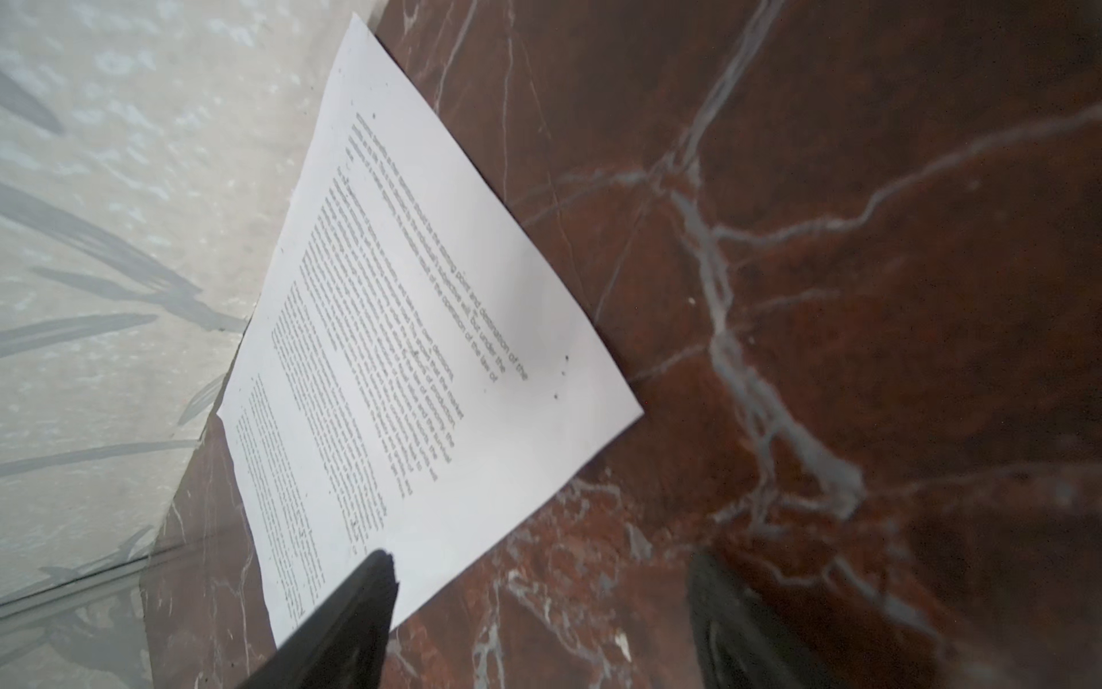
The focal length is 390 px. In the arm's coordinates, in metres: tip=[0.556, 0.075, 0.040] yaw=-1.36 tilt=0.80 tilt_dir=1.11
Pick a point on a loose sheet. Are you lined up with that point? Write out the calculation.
Loose sheet: pixel (429, 357)
Going straight down, the gripper lands at: (589, 527)
Offset right in the image ≈ -0.072 m
Offset up in the image ≈ 0.046 m
Image right, in the arm's axes = (cos(yaw), sin(yaw)) = (cos(-1.36), sin(-1.36)) = (0.209, -0.978)
Image up, in the arm's axes = (-sin(yaw), cos(yaw)) = (0.978, 0.209)
Move = offset right × image right + offset up × image up = -0.072 × (0.209, -0.978) + 0.046 × (0.978, 0.209) = (0.030, 0.080) m
Goal = tip + move = (0.556, 0.075) + (0.030, 0.080) = (0.586, 0.155) m
Length of the move = √(0.030² + 0.080²) = 0.085 m
Lined up (within 0.02 m)? 0.085 ≥ 0.02, so no
